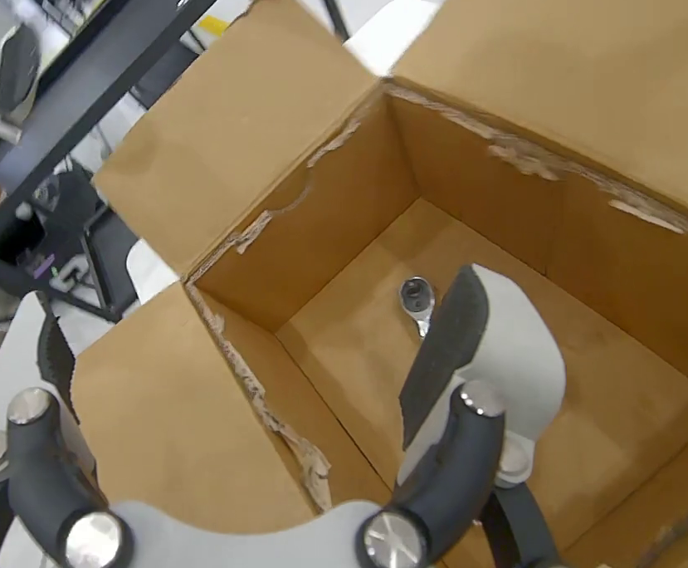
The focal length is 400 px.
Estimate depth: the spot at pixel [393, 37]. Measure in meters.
0.549 meters.
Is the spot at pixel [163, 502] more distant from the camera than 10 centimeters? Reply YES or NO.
YES.
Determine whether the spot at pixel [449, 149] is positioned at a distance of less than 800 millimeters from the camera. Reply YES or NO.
YES.
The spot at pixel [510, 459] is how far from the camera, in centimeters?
8.6 centimeters.
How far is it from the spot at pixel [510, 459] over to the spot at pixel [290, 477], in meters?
0.168 meters.
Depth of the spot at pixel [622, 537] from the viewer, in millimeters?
244 millimeters.
